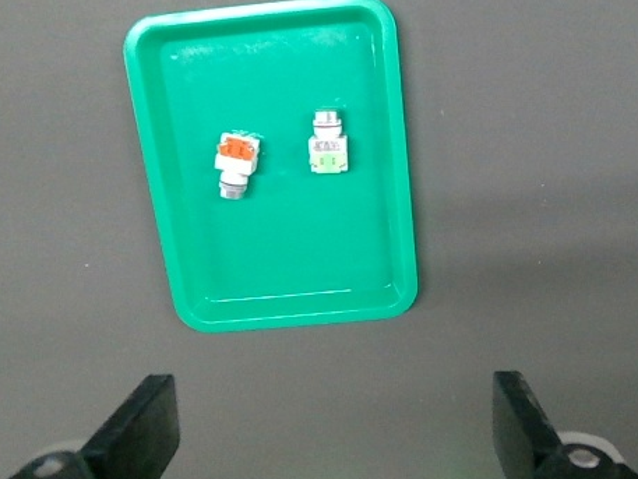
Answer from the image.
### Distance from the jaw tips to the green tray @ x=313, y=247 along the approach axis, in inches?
Approx. 16.9 in

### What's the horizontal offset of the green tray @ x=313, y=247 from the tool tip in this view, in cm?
5.4 cm to the left

